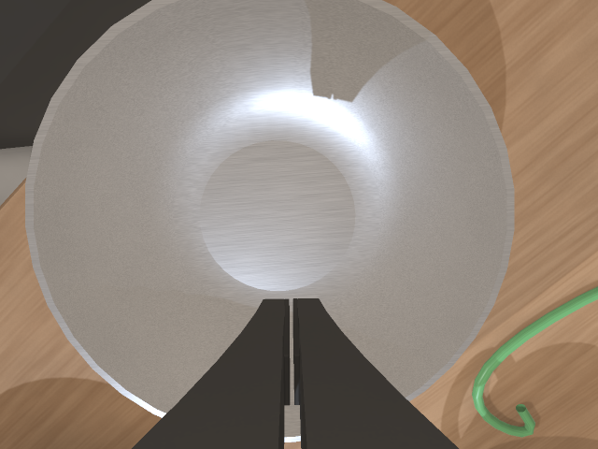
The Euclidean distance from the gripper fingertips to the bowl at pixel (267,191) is 8 centimetres.
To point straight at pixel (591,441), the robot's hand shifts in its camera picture down.
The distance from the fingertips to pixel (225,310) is 9 centimetres.
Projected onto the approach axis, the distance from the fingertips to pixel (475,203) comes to 5 centimetres.
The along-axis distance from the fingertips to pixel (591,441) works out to 9 centimetres.
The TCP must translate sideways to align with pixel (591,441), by 19 centimetres right.
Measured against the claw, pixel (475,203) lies right.
